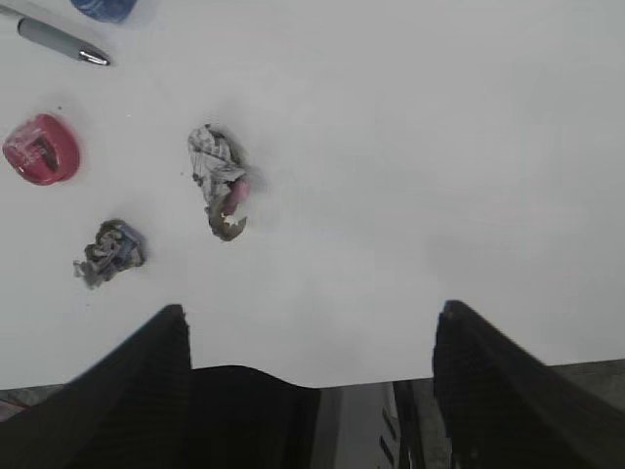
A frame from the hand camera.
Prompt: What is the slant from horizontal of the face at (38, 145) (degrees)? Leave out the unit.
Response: 13

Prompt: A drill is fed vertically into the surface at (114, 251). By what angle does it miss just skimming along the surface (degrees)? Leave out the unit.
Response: 48

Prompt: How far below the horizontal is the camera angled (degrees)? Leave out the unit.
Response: 73

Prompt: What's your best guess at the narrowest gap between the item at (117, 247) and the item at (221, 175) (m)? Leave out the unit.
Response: 0.053

